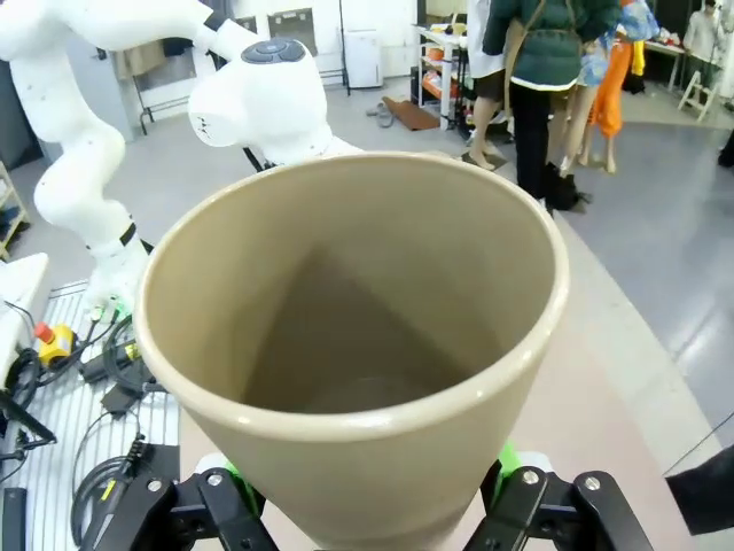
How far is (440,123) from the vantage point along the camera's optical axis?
9.675 feet

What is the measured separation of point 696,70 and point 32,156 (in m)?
7.947

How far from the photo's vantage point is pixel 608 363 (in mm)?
1505

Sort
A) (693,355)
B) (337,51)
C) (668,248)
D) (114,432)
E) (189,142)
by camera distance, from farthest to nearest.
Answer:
(337,51) → (189,142) → (668,248) → (693,355) → (114,432)

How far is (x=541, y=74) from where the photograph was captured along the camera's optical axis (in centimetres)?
146.7

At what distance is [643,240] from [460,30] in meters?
1.860

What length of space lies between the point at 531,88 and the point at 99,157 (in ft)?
5.438

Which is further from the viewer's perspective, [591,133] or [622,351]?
[591,133]

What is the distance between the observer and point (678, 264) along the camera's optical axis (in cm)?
186.6

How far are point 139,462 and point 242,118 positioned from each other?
0.555 meters

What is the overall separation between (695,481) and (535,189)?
1.665 metres

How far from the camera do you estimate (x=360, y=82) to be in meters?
3.522

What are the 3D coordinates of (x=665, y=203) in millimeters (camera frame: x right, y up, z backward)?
(1979, 578, -2245)

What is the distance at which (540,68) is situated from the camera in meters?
1.453

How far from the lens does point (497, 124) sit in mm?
2767

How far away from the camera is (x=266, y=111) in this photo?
15.59 inches

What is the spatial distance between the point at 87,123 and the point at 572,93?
2.094 metres

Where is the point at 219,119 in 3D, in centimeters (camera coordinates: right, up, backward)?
(-16.4, 18.8, -41.5)

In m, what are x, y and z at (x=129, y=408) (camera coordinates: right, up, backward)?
(-0.447, -0.219, -0.671)

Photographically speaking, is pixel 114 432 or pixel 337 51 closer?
pixel 114 432

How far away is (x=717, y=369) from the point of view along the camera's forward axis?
1406 mm

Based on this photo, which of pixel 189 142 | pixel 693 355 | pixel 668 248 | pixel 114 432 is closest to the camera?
pixel 114 432

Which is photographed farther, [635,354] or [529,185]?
[529,185]
